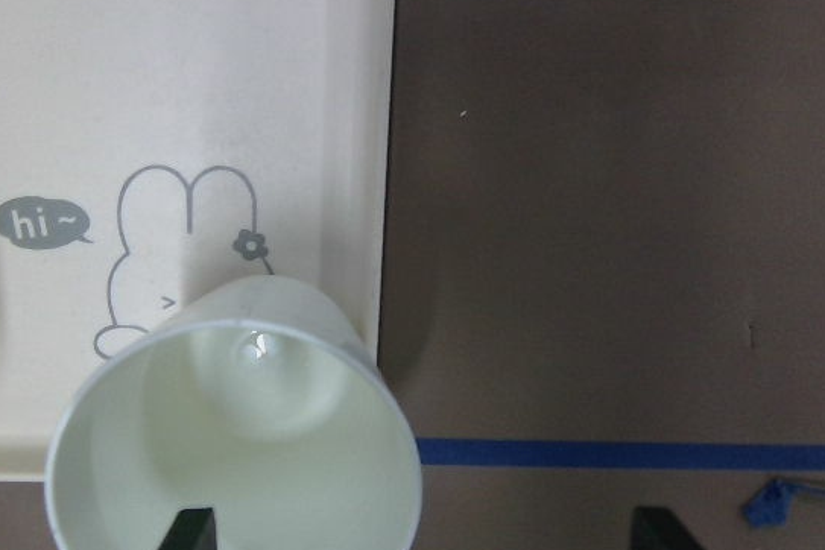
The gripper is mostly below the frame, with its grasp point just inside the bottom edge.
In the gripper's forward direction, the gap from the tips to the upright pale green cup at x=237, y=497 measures 1.5 in.
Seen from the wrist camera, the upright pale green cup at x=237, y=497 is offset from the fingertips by 2.0 in to the left.
